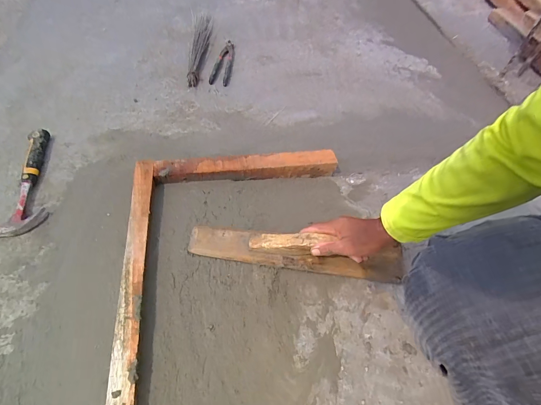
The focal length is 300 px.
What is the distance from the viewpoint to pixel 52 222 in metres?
0.609

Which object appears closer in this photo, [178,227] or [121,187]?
[178,227]

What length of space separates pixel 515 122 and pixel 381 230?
22.7cm

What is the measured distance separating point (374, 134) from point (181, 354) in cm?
69.9

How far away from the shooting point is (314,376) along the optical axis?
0.461 metres

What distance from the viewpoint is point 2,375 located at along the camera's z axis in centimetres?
44.8

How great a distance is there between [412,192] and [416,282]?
0.250m

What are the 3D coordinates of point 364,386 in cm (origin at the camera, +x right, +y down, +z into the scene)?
(14.4, 28.3, 46.4)

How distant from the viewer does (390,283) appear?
55.8cm

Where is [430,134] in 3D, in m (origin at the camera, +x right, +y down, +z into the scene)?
(0.425, -0.180, 0.838)

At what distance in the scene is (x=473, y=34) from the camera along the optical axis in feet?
3.703

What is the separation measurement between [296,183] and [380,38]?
77.1 cm

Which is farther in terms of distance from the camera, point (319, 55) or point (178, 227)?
point (319, 55)

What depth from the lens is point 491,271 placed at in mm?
195

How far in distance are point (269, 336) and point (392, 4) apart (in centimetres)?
132.8

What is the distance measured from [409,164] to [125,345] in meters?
0.710

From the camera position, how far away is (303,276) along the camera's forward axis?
21.82 inches

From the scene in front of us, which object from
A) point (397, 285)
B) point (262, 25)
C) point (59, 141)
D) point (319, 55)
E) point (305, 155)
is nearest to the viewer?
point (397, 285)

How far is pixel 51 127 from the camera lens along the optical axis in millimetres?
771

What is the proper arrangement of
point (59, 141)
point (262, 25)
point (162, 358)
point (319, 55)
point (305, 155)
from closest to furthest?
point (162, 358) → point (305, 155) → point (59, 141) → point (319, 55) → point (262, 25)

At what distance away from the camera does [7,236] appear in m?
0.577

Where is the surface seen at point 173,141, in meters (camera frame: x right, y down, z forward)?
(-0.246, -0.153, 0.758)
